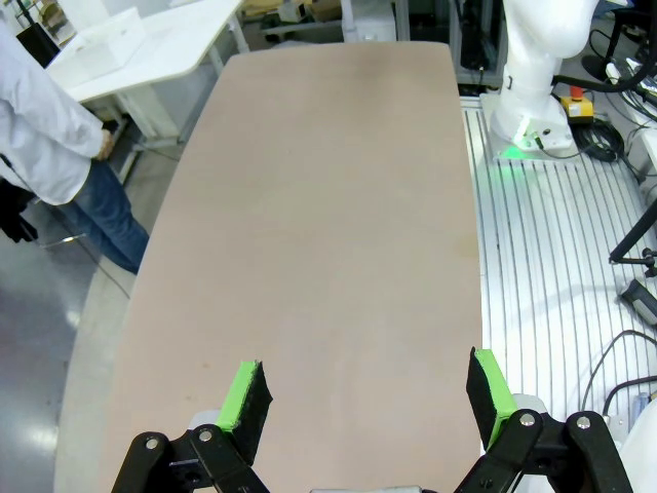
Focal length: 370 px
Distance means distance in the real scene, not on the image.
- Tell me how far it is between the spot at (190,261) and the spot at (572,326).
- A straight line from the spot at (190,261) to the spot at (572,326) would be 28.5 inches long.
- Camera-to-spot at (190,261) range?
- The camera sees the spot at (190,261) at a depth of 24.9 inches.
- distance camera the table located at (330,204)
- The camera is separated from the table located at (330,204) by 25.2 inches.
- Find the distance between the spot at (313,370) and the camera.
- From the viewpoint of this photo, the spot at (313,370) is 20.2 inches away.
